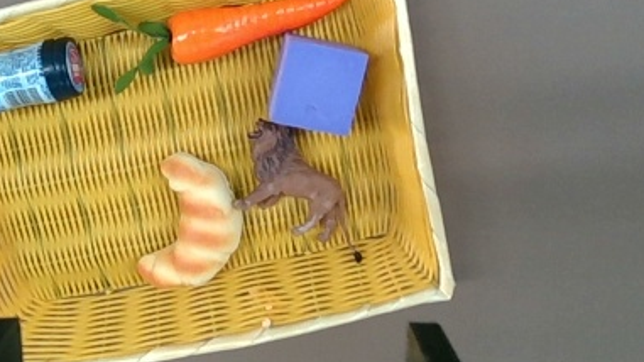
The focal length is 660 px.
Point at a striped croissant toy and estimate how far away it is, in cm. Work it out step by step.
Position in the image: (210, 224)
Opposite edges: (181, 284), (209, 164)
Apparent size = √((209 - 181)² + (284 - 164)²) = 123 px
Actual size ≈ 10.1 cm
Depth = focal length · actual size / apparent size = 660 · 10.1 / 123 = 54.2 cm
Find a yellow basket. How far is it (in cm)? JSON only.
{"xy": [48, 198], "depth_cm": 55.5}
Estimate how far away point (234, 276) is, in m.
0.555
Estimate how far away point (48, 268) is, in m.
0.568
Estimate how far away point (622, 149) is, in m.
0.540
